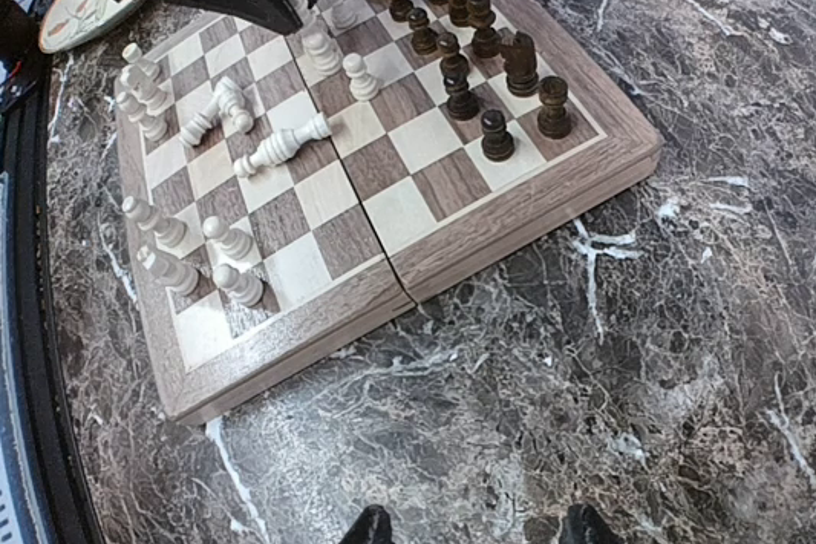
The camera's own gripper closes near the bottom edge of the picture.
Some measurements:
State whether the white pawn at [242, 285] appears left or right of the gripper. left
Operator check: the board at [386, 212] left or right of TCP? left
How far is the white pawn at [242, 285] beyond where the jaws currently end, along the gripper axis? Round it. 14 cm
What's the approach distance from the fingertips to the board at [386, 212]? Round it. 17 cm
